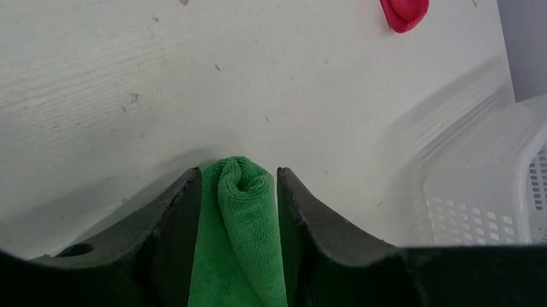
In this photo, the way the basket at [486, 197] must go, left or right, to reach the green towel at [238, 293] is left.
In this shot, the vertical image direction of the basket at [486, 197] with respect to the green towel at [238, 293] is up.
